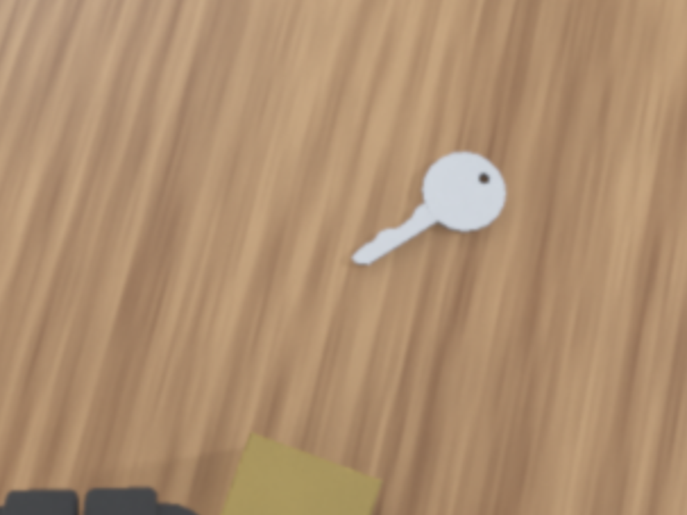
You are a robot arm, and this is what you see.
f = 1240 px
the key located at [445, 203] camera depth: 16.1 in
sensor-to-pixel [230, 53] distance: 16.6 in
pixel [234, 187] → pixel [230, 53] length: 1.9 in
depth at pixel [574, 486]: 15.4 in
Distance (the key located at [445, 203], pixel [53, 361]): 5.4 in
